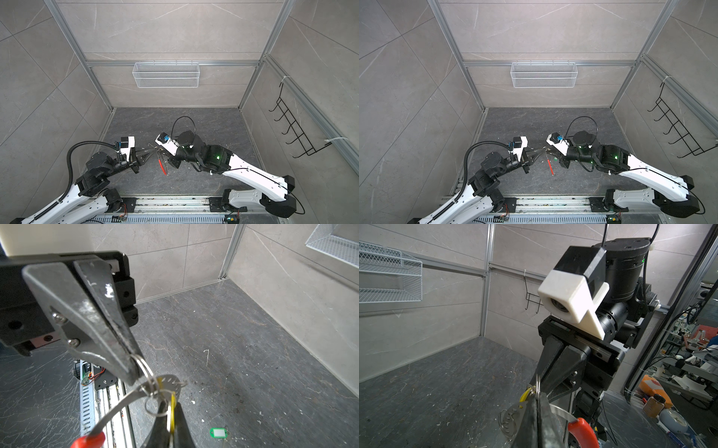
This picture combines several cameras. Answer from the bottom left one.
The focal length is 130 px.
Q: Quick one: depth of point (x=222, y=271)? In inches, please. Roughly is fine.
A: Approximately 32 in.
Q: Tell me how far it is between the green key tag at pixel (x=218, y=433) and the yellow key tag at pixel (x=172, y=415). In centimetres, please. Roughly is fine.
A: The distance is about 37 cm.
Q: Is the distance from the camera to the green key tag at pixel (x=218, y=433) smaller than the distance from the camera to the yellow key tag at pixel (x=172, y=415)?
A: no
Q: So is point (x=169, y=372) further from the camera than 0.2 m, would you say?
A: yes
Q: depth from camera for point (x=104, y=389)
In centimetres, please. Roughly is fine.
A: 41 cm or so.
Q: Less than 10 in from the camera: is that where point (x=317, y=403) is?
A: no
